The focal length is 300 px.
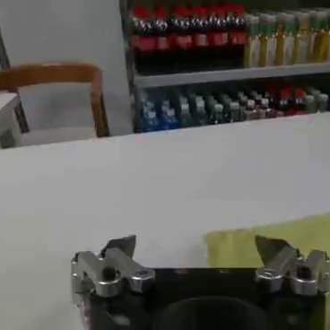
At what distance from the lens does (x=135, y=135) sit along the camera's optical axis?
49.0cm

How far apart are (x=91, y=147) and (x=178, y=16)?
2.848ft

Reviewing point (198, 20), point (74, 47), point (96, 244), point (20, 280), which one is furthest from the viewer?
point (74, 47)

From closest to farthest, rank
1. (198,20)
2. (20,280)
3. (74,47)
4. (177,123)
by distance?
(20,280), (198,20), (177,123), (74,47)

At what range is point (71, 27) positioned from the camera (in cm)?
155.6

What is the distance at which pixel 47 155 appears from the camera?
448 millimetres

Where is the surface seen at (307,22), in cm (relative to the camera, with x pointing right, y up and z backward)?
(57.7, 57.6, -117.3)

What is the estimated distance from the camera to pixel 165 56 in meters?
1.170

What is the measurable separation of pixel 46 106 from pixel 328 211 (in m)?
1.723

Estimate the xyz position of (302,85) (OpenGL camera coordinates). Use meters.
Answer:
(0.680, 0.391, -1.428)

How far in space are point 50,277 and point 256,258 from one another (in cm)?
17.2

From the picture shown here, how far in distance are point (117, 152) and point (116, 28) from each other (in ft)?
4.367

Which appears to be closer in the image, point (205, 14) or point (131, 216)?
point (131, 216)

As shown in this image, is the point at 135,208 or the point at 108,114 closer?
the point at 135,208

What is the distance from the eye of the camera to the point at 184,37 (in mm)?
1130

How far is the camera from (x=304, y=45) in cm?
120.4

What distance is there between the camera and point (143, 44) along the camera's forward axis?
1.128 m

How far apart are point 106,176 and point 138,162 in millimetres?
49

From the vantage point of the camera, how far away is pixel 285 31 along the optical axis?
1.176 m

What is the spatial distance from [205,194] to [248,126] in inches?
8.38

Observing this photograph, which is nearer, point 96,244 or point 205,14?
point 96,244

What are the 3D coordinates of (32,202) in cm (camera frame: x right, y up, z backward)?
(-15.1, -4.4, -34.4)

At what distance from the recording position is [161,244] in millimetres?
270
